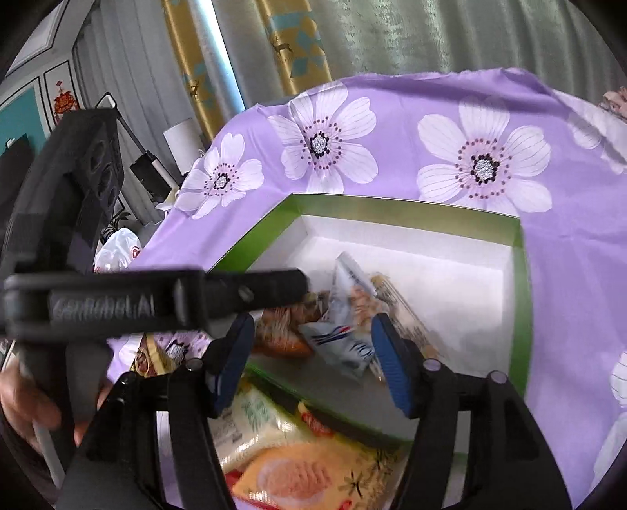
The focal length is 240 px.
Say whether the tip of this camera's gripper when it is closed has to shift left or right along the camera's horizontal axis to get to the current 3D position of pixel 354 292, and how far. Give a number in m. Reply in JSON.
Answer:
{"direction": "right", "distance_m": 0.030}

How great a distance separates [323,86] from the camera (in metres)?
0.376

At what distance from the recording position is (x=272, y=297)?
10.3cm

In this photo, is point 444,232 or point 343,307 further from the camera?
point 444,232

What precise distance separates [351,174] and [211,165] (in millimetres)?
388

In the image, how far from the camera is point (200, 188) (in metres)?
0.561

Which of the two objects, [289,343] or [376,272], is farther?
[376,272]

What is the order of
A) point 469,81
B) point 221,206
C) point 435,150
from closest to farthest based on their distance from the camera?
1. point 469,81
2. point 435,150
3. point 221,206

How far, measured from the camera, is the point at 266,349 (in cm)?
17.1

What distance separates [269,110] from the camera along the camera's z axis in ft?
1.305

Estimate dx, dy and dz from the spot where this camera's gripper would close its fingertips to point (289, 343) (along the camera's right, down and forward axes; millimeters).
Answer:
(-20, 28, 38)

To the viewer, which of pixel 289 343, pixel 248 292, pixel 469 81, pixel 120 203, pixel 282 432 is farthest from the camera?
pixel 120 203

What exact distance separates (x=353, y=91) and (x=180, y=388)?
1.524 feet

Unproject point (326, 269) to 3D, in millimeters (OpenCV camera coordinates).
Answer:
(13, 16, 285)

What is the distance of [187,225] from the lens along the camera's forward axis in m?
0.482

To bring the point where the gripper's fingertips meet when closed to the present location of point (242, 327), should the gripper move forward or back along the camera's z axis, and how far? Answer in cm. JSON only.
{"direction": "back", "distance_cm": 2.9}

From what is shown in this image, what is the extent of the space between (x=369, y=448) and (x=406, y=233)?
8.22 inches

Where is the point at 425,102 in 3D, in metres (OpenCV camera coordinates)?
(0.179, -0.249, 0.302)

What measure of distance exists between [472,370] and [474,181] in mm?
282

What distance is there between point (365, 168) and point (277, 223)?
211 millimetres

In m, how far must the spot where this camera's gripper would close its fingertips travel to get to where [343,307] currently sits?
0.058

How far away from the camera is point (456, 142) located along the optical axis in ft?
0.982

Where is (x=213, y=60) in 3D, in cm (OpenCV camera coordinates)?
(-42.7, -82.4, 69.2)

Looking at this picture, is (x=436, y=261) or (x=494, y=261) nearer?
(x=494, y=261)

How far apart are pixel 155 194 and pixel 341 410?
1.413m

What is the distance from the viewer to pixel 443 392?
60 millimetres

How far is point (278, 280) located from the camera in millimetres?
106
